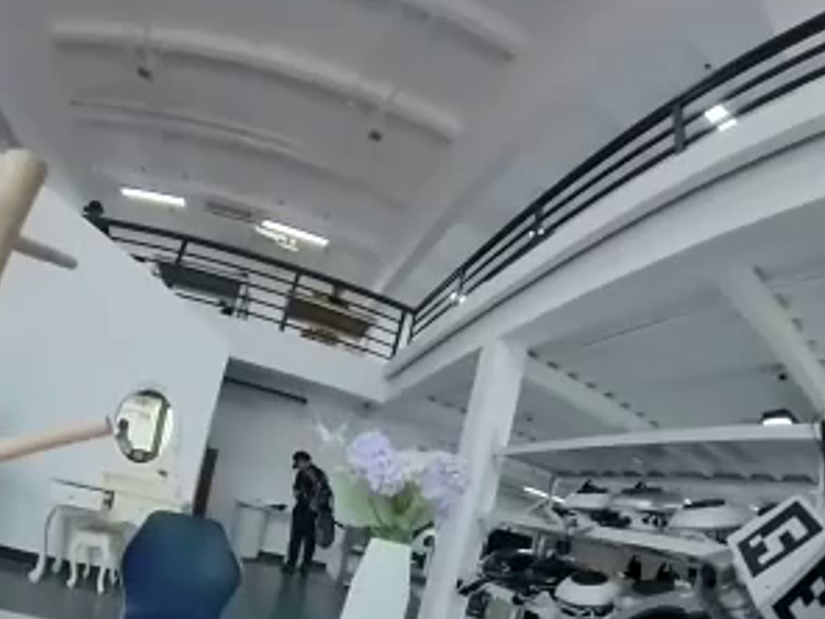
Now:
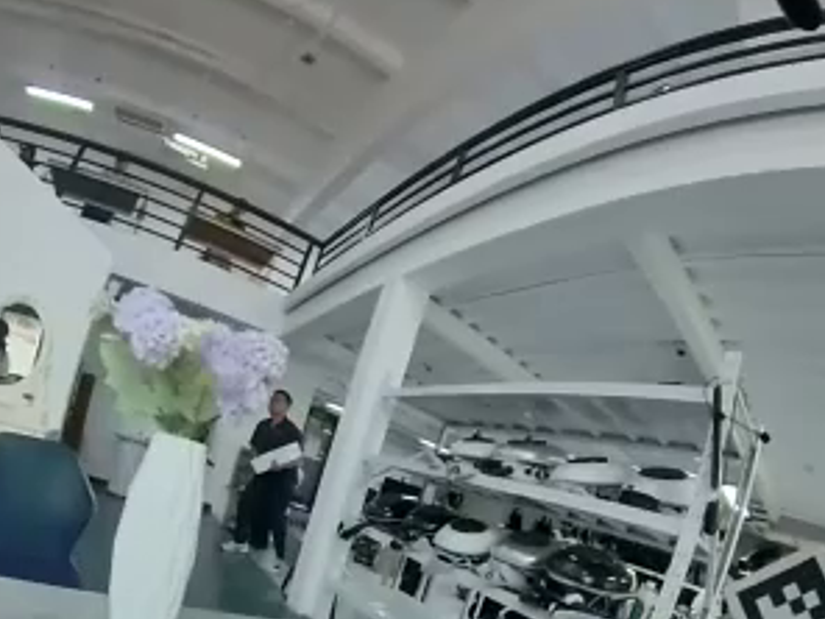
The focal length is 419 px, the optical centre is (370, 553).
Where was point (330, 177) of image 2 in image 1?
[412, 244]
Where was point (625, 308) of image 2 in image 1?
[721, 340]
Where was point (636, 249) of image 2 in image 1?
[724, 284]
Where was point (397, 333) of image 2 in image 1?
[500, 392]
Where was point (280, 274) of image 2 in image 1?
[377, 344]
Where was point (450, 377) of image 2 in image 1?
[554, 428]
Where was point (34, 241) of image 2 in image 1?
[154, 332]
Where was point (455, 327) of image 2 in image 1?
[554, 378]
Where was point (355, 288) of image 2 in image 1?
[454, 352]
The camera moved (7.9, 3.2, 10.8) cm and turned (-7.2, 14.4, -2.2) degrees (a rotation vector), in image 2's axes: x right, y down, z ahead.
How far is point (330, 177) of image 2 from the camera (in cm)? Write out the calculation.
Match in image 1: (412, 244)
Lens distortion: too large to triangulate
Depth by eye ≈ 458.5 cm
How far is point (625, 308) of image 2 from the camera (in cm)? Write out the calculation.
Match in image 1: (721, 340)
Lens distortion: too large to triangulate
Depth by eye ≈ 227.5 cm
